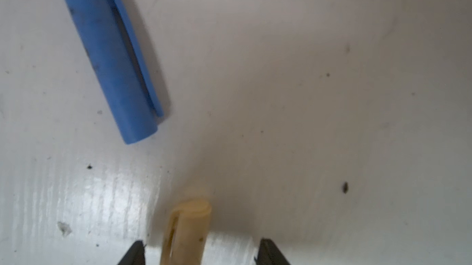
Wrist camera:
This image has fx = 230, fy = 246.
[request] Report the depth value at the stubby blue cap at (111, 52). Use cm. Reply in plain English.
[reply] The range from the camera to the stubby blue cap at (111, 52) is 7.5 centimeters.
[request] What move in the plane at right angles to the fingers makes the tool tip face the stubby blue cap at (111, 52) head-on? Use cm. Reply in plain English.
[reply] To face the stubby blue cap at (111, 52) head-on, the hand should translate 2.9 centimeters to the left and 7.3 centimeters up.
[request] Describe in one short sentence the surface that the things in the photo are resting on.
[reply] They are on a pale, flat surface with scattered dark specks.
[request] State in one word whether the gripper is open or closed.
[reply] Open
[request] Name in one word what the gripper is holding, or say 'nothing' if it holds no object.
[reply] Nothing
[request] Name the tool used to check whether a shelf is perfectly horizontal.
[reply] A spirit level
